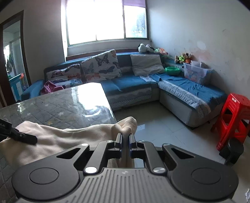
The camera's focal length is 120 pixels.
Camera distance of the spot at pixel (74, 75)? 173.4 cm.
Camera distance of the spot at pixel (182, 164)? 5.7 cm.
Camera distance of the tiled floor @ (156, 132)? 122.9 cm.
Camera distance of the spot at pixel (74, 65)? 171.5 cm.
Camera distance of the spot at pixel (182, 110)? 127.4 cm.
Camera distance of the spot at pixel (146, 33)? 270.4 cm.
